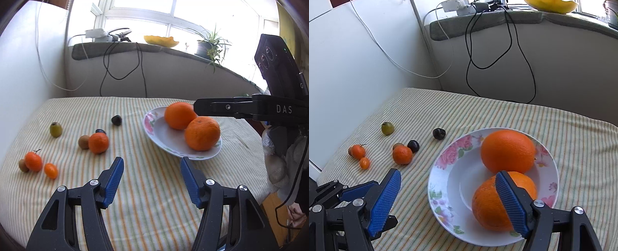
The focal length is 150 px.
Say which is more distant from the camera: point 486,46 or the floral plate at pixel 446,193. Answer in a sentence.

Between the floral plate at pixel 446,193 and point 486,46, the one that lies farther from the camera is point 486,46.

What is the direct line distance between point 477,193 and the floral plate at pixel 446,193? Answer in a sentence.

A straight line from point 477,193 to the floral plate at pixel 446,193 would be 57 mm long.

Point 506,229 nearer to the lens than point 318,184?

yes

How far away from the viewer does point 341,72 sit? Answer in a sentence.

Along the camera's viewing axis, point 341,72 is 328 mm out.

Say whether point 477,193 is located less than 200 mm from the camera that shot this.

yes

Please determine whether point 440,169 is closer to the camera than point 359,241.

no

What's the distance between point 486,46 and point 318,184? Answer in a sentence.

The straight-line distance between point 486,46 and point 318,184 is 679 mm.

